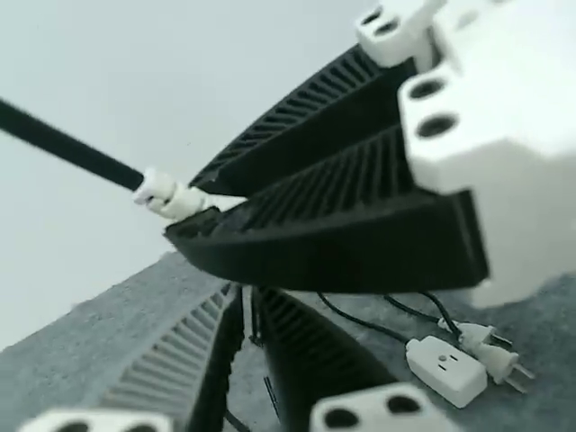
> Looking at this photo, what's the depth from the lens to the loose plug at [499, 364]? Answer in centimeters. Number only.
28.8
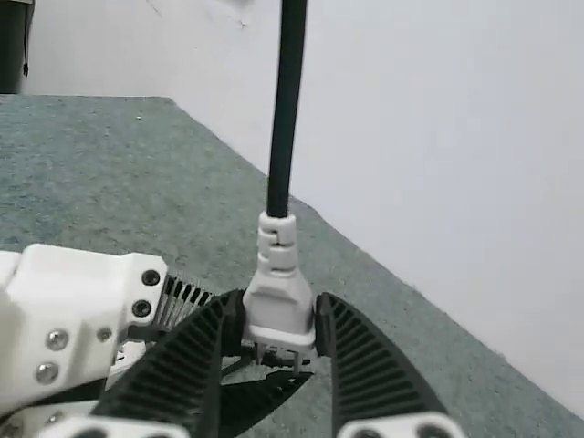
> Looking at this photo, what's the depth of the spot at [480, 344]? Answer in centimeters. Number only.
49.9
